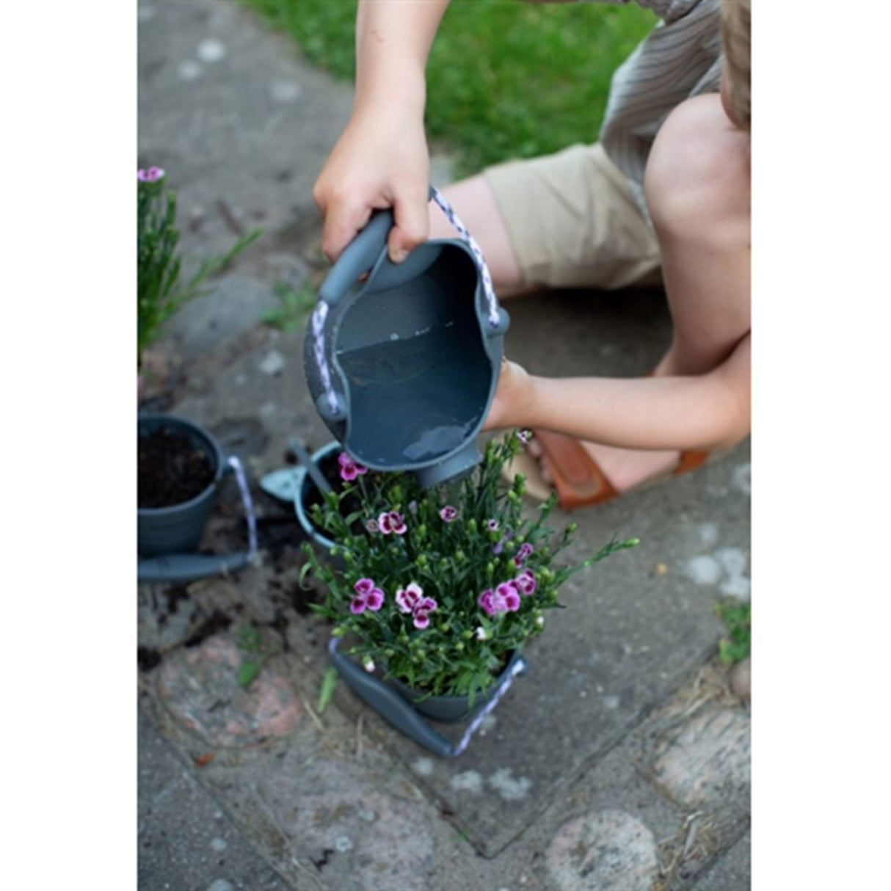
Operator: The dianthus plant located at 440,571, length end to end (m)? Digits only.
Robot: 0.20
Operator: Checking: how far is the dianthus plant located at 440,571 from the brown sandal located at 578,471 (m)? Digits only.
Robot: 0.27
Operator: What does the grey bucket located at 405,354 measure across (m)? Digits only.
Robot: 0.12
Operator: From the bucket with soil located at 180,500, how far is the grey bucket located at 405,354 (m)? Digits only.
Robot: 0.25
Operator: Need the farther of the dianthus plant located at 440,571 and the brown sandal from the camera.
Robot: brown sandal
